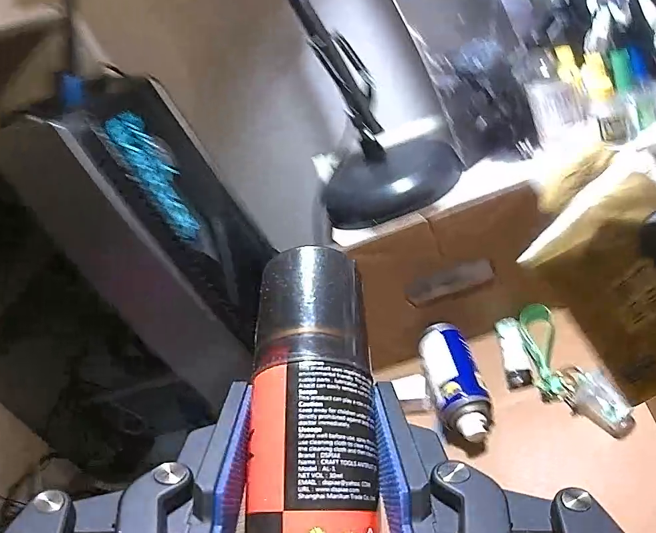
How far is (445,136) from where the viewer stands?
1.349 feet

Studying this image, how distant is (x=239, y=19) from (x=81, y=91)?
0.221m

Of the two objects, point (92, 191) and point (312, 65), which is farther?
point (312, 65)

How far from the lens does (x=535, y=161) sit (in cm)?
34.3

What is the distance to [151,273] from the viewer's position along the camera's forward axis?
318 mm

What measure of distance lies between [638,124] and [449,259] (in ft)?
0.791

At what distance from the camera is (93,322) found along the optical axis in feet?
2.302

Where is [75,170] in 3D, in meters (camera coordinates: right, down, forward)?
(-0.190, -0.075, 0.266)

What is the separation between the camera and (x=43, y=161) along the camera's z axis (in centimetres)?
25.7

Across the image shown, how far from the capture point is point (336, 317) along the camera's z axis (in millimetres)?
111

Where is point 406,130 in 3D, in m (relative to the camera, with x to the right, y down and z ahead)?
(0.094, -0.163, 0.470)

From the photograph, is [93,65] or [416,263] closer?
[416,263]

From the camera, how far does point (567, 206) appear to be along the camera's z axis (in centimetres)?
11.3

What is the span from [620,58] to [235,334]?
46.2cm

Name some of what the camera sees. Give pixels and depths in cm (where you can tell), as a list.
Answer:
- green keyring [541,343]
- packet [629,277]: 10.4 cm

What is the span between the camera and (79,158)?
0.263 metres

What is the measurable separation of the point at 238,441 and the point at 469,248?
0.980 feet

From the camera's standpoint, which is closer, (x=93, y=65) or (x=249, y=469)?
(x=249, y=469)
